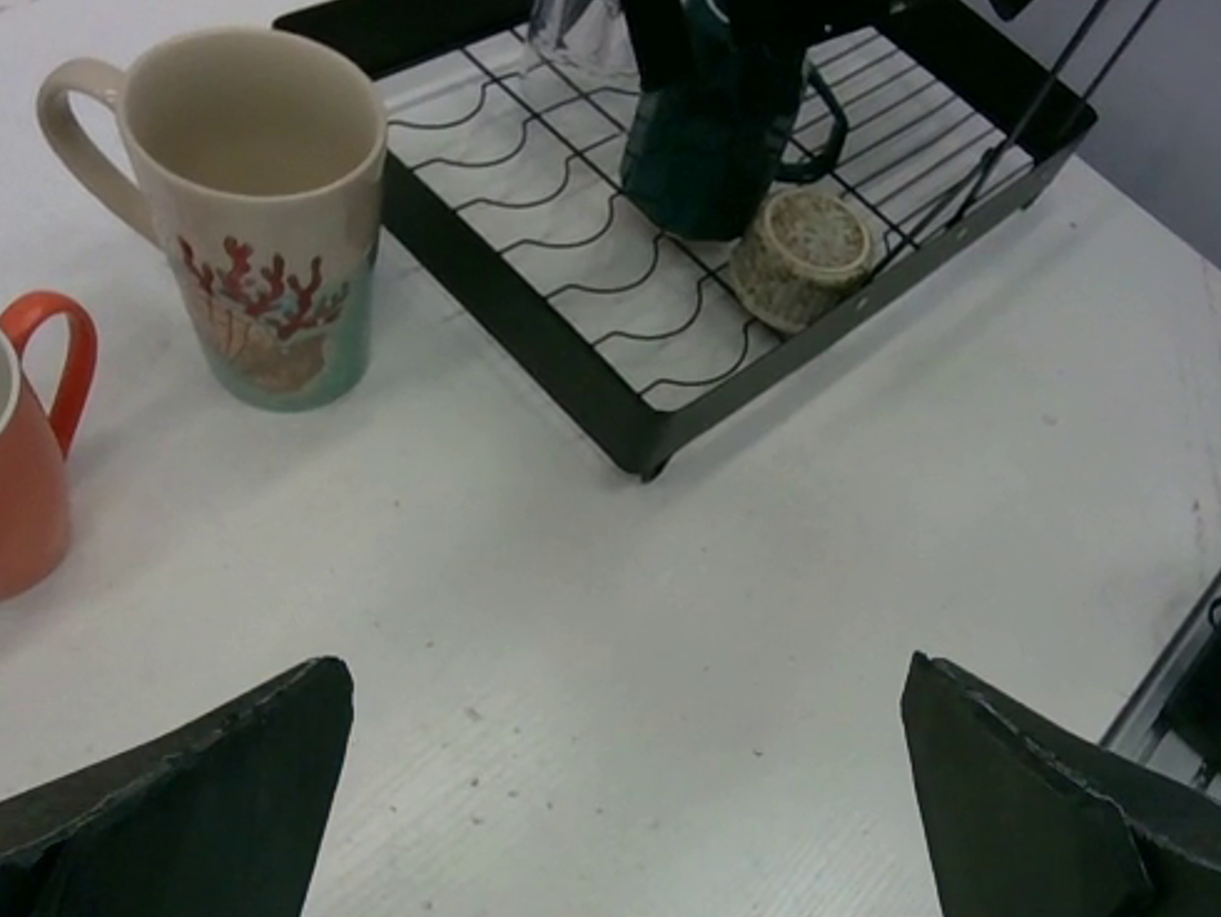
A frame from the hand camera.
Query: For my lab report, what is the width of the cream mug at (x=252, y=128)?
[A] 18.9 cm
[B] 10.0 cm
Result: [B]
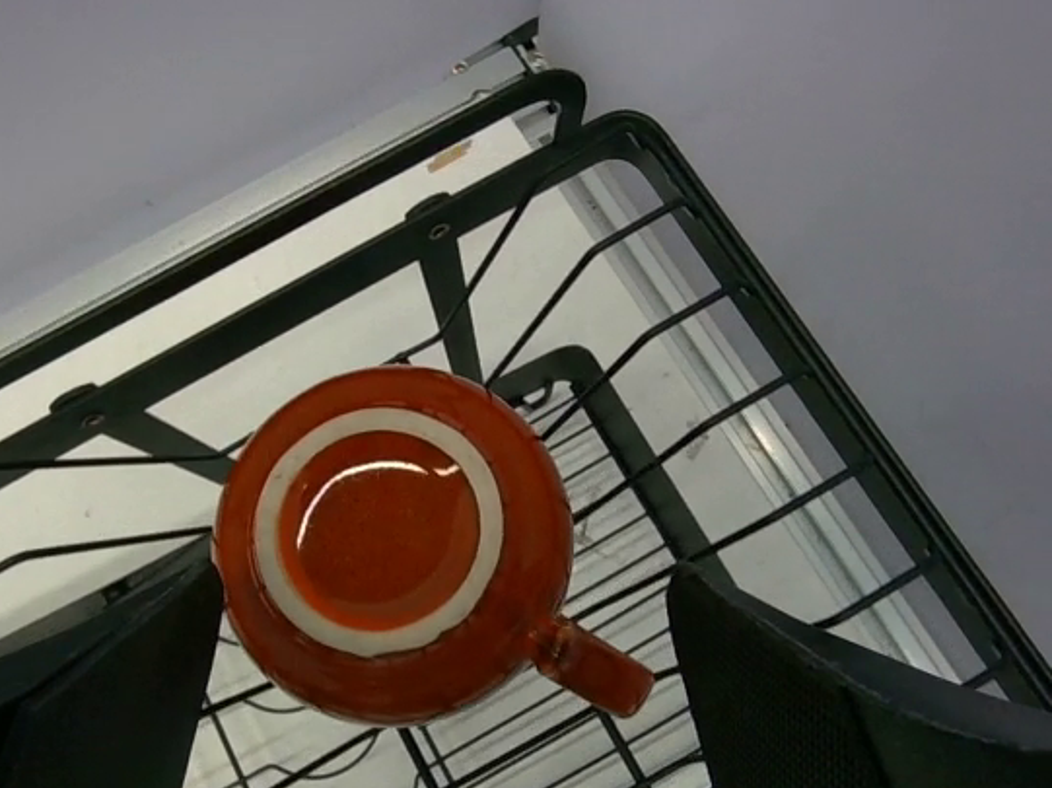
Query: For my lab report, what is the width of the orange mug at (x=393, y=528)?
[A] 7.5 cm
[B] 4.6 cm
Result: [A]
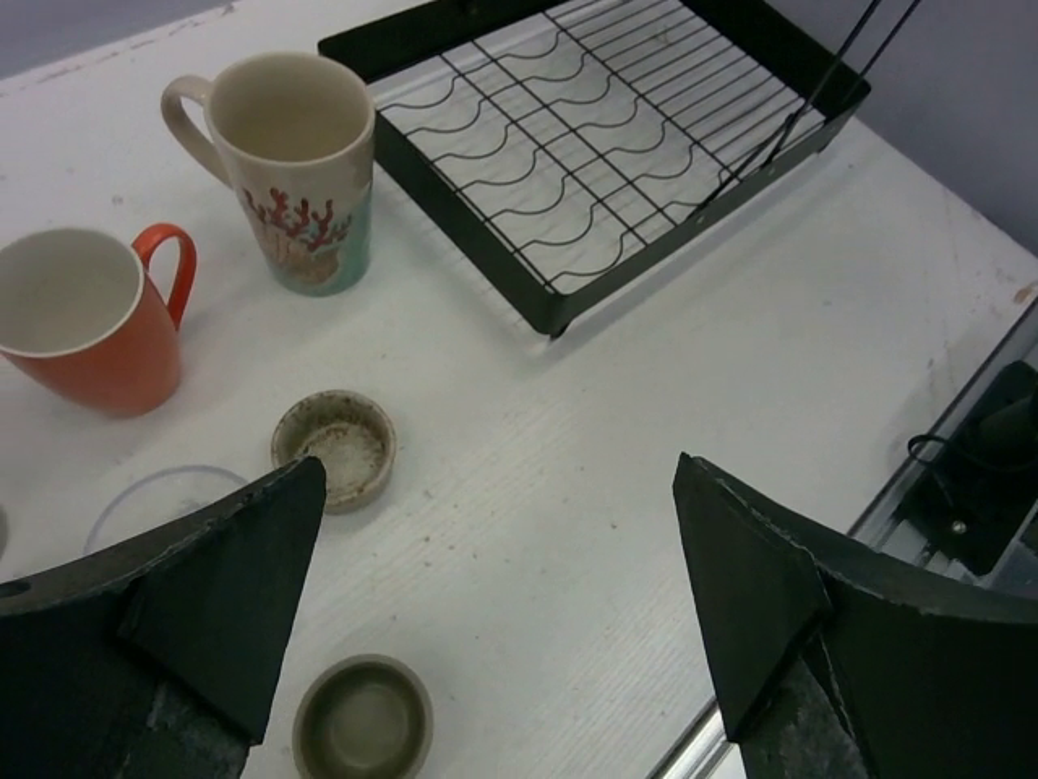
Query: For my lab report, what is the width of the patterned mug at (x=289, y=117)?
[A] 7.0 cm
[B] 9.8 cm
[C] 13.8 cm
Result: [B]
